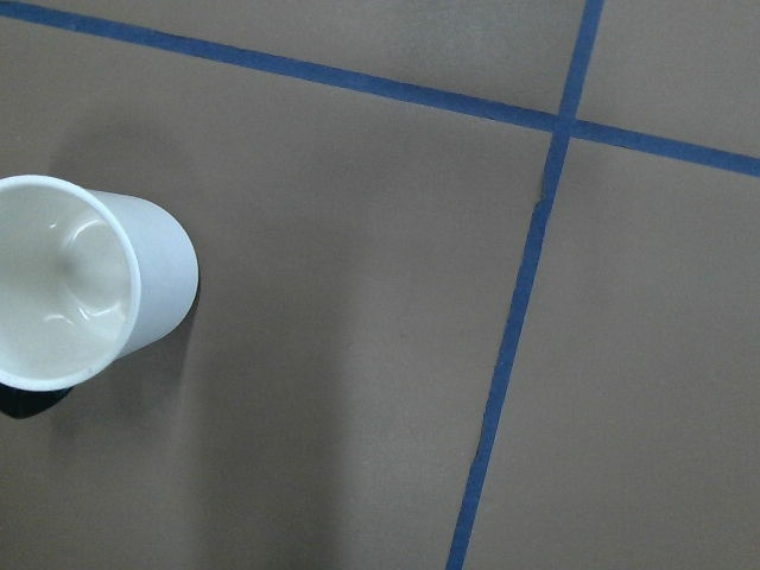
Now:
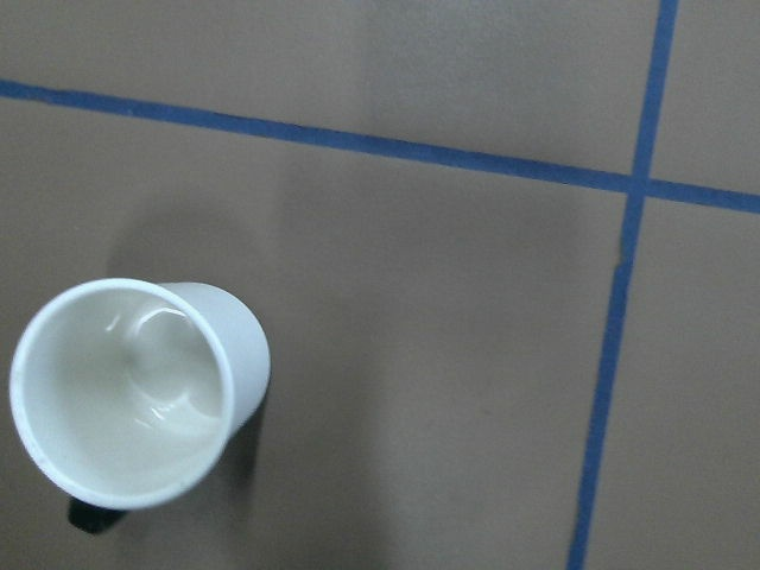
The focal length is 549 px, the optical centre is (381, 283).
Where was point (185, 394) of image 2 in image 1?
[117, 304]
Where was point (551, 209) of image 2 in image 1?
[478, 144]
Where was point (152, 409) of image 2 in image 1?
[81, 312]
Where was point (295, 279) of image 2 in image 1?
[228, 199]
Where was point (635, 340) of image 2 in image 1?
[551, 276]
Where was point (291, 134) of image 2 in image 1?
[230, 56]
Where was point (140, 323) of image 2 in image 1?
[76, 233]
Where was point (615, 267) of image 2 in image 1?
[536, 205]
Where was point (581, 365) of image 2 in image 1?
[497, 297]
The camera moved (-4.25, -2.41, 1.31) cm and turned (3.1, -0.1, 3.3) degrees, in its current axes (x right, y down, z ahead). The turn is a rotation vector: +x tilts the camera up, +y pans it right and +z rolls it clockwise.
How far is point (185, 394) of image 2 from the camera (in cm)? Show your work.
Match in image 1: (117, 304)
Lens distortion: small
Corrected for the turn = (117, 304) rotated by (-3.1, 0.1, -3.3) degrees = (120, 349)
Shift in x = 120 - 185 = -65 px
Pixels from centre = 120 - 381 = -261 px
Depth = (focal length * move right - pixels from centre * move ahead) / shift = (549 * (-4.25) - (-261) * 1.31) / (-65) = (-2333.25 - (-341.91)) / (-65) = -1991.34 / (-65) = 30.6 cm
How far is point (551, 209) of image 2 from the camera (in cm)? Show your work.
Match in image 1: (478, 144)
Lens distortion: small
Corrected for the turn = (478, 144) rotated by (-3.1, 0.1, -3.3) degrees = (471, 170)
Shift in x = 471 - 551 = -80 px
Pixels from centre = 471 - 381 = 90 px
Depth = (focal length * move right - pixels from centre * move ahead) / shift = (549 * (-4.25) - 90 * 1.31) / (-80) = (-2333.25 - 117.9) / (-80) = -2451.15 / (-80) = 30.6 cm
